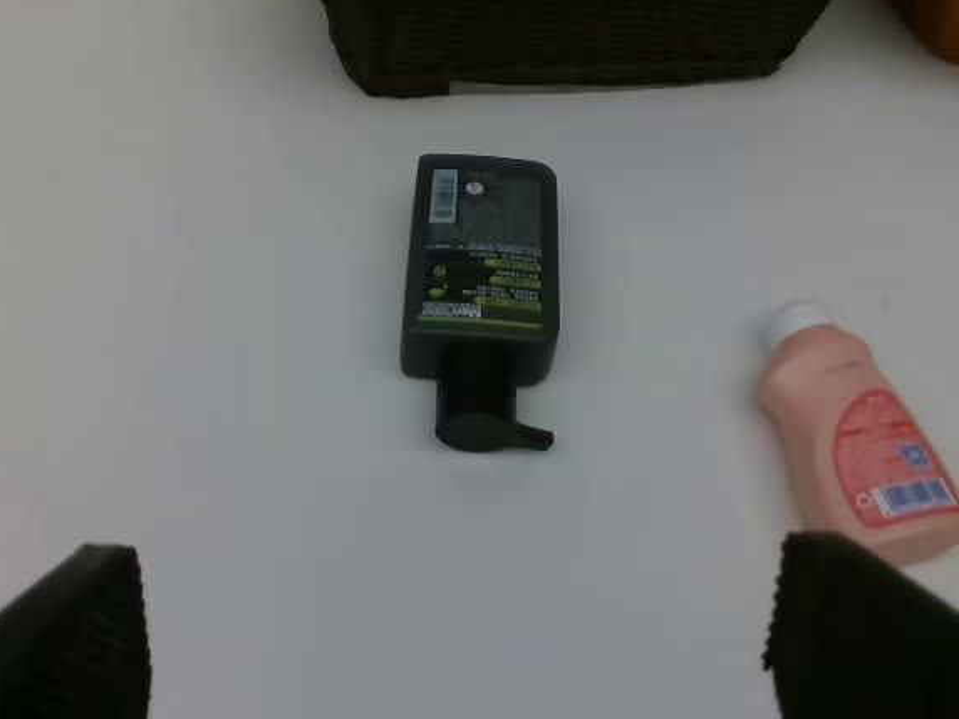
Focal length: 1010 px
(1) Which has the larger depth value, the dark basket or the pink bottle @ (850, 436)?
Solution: dark basket
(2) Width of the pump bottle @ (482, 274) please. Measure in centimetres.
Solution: 6.3
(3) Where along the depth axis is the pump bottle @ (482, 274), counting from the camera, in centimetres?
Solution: 41.9
